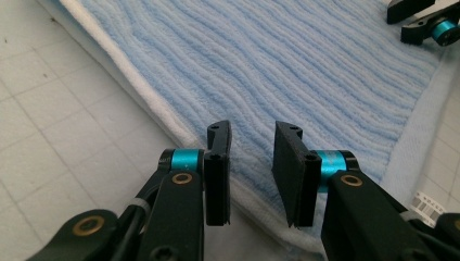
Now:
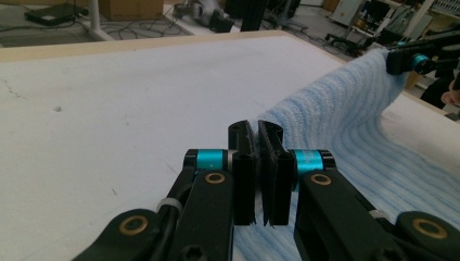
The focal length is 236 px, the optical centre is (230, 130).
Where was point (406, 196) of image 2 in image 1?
[333, 25]
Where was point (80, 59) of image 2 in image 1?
out of view
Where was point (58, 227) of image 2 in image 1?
out of view
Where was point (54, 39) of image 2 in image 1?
out of view
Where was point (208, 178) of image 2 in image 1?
on the gripper
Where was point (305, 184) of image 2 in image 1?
on the gripper
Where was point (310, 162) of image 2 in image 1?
on the gripper
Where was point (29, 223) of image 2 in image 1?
out of view
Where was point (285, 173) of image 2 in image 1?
on the gripper
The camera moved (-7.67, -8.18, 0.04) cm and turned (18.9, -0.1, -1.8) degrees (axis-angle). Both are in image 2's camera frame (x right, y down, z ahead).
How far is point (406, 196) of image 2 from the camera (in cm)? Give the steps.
In image 1: (333, 25)
Lens distortion: small
Corrected for the turn = (333, 25) rotated by (-18.9, 0.1, 1.8) degrees = (327, 112)
Disparity in y = 112 - 196 = -84 px
Pixels from centre = 112 - 130 = -18 px
Depth = (focal length · move down - pixels from centre · move ahead) / disparity = (236 · (-8.18) - (-18) · 0.04) / (-84) = (-1930.48 - (-0.72)) / (-84) = -1929.76 / (-84) = 23.0 cm
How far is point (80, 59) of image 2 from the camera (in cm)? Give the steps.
In image 1: out of view, so can't triangulate
Estimated depth ≈ 27.0 cm
